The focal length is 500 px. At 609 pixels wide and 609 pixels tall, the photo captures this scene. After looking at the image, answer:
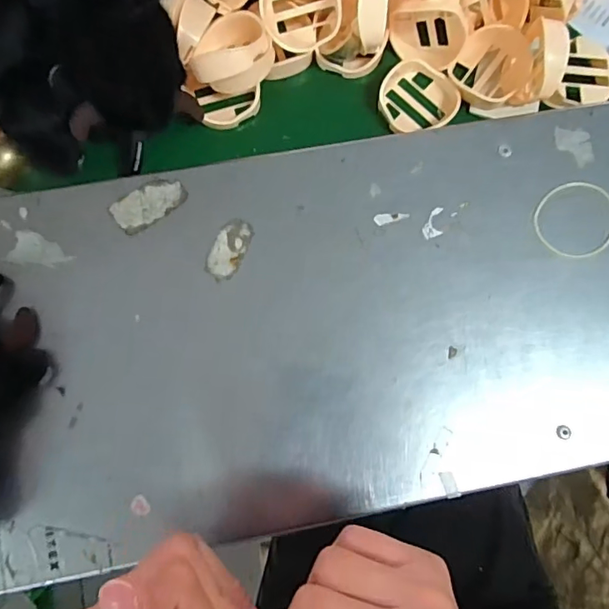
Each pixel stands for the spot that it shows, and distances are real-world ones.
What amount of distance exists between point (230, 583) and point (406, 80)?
0.347 meters

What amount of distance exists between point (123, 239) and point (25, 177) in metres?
0.110

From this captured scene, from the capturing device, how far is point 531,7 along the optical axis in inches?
14.19

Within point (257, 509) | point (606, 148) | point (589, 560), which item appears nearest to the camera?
point (257, 509)

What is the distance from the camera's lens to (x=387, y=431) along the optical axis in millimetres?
318

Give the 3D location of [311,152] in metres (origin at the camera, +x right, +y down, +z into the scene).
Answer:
(0.005, -0.105, 0.342)

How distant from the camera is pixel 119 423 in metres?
0.317

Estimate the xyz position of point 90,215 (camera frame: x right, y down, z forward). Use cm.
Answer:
(-14.0, -5.9, 33.3)

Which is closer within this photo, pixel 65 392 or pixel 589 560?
pixel 65 392

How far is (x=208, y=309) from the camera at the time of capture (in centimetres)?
32.7

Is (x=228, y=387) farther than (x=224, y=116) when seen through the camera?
No

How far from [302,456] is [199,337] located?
98mm

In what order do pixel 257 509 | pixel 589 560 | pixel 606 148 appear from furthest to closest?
pixel 589 560 > pixel 606 148 > pixel 257 509

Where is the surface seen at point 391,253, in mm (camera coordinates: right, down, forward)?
(58, -34, 334)

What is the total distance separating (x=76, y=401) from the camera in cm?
31.6

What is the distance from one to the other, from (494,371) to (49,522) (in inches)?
11.21

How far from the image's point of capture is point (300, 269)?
332 mm

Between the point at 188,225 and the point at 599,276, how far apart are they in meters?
0.279

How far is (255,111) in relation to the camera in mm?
370

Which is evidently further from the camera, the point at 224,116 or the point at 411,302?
the point at 224,116

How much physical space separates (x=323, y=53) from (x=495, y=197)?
0.161 m

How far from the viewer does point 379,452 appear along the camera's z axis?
1.036 ft

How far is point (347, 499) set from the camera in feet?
1.023
